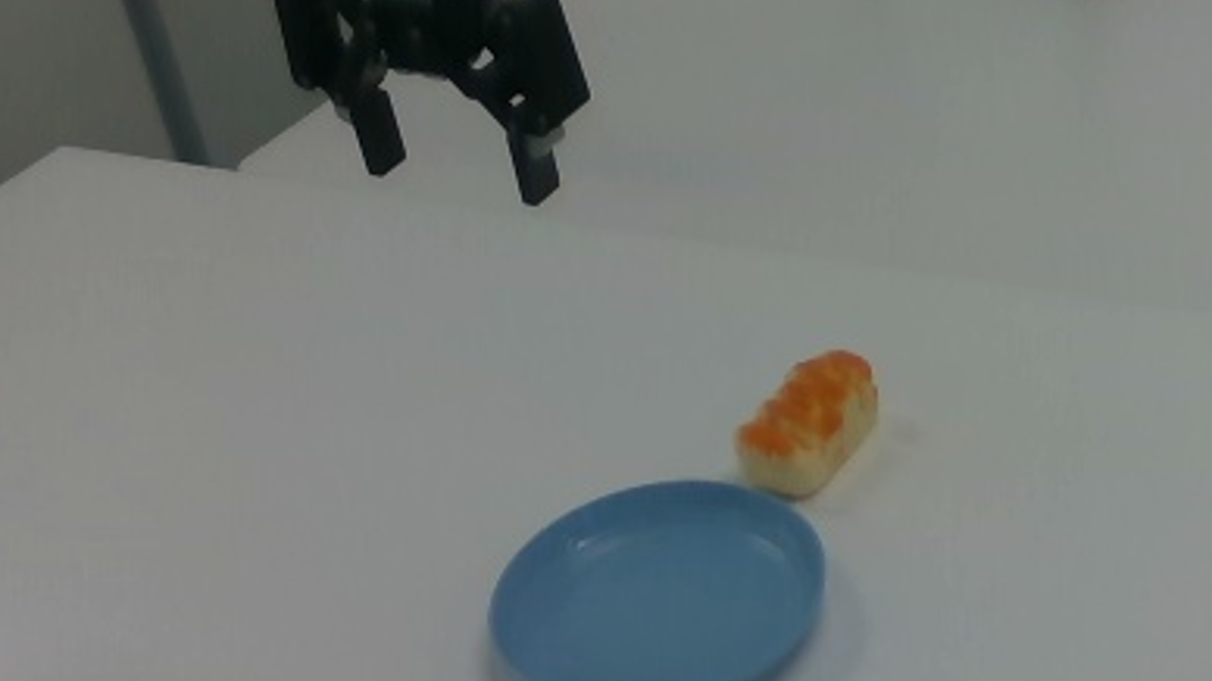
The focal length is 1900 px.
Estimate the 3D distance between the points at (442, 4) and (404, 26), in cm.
2.0
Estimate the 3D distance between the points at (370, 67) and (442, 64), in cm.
5.6
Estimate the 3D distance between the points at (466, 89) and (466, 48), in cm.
1.8
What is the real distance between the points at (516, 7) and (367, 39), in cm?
8.2
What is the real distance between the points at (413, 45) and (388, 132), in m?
0.088
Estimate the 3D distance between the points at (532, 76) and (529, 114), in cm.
2.6
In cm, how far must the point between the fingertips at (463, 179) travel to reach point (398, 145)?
4.5
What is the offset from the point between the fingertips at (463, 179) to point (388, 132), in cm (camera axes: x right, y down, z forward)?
-3.8, -2.4, 1.3
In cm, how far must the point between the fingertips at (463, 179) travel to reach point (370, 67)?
6.7
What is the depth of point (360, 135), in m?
0.891
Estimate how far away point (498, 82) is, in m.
0.832
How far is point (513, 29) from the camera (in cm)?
80.2
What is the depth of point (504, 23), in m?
0.802
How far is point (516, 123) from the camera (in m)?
0.833
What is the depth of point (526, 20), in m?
0.800
